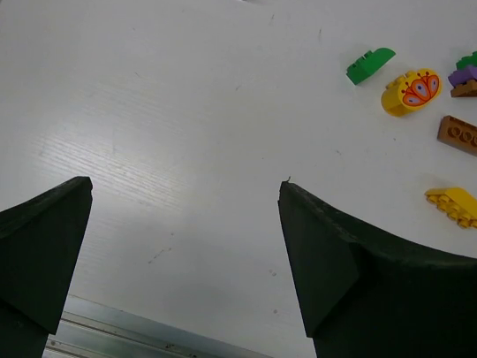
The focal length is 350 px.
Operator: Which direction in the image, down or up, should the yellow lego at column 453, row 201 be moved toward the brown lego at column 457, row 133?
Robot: up
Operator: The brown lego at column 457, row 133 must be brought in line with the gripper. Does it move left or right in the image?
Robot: left
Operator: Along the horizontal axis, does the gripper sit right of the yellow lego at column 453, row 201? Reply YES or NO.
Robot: NO
